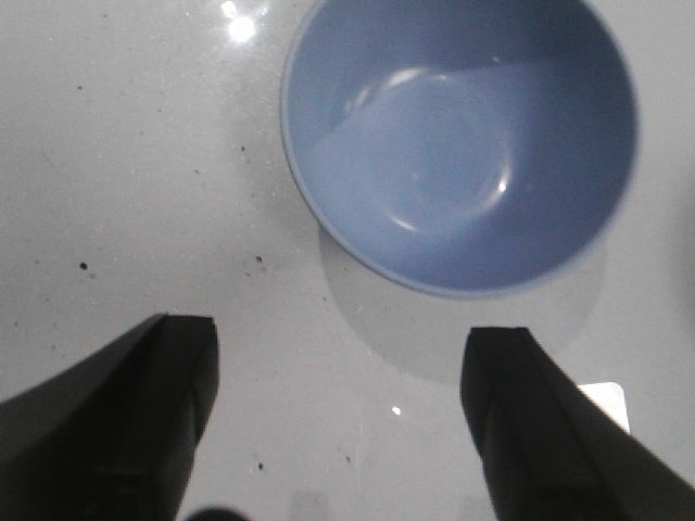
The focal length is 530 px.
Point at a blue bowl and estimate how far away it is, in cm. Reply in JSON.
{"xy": [459, 132], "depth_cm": 25.5}
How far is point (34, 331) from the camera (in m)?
0.24
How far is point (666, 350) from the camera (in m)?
0.25
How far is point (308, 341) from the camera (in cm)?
24.3
